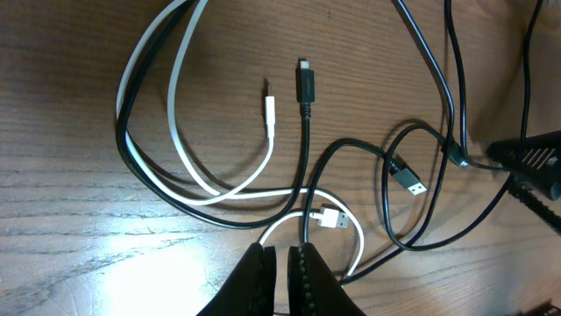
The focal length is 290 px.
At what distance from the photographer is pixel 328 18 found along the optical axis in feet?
0.631

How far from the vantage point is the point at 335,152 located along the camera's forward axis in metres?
0.213

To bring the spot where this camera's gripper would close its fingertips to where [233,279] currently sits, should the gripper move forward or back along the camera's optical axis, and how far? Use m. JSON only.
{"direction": "back", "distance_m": 0.026}

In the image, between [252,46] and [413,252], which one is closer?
[252,46]

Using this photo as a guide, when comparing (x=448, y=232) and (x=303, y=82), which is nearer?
(x=303, y=82)

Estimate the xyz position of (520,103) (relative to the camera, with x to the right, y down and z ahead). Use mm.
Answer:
(275, -64, 326)

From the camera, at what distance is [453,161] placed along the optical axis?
0.282 meters

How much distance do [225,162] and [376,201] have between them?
0.449ft

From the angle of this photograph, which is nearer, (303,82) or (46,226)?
(46,226)

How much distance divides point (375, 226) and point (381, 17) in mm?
168

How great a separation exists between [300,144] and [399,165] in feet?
0.330

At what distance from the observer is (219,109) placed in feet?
0.551

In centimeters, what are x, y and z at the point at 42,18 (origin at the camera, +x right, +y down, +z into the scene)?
(-10.7, -6.2, 12.5)

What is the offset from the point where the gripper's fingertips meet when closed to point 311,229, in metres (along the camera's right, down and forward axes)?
(0.023, 0.020, 0.120)

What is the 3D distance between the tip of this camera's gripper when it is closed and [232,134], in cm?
9.7

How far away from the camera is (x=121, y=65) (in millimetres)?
142

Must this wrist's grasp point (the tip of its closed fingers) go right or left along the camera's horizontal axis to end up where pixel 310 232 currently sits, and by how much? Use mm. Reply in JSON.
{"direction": "right", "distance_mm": 22}

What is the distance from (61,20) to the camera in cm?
12.9

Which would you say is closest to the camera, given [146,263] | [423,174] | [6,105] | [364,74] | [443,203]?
[6,105]

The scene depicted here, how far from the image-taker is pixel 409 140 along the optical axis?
24.9 cm

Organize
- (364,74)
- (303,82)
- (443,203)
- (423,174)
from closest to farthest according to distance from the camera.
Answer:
(303,82) < (364,74) < (423,174) < (443,203)

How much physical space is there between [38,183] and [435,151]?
293mm

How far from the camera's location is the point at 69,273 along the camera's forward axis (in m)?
0.146

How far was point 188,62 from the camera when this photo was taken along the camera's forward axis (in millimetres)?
156

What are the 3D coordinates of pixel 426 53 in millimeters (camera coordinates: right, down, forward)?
(122, -89, 241)

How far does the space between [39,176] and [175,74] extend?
8.1cm

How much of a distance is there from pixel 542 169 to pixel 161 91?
28.5 cm
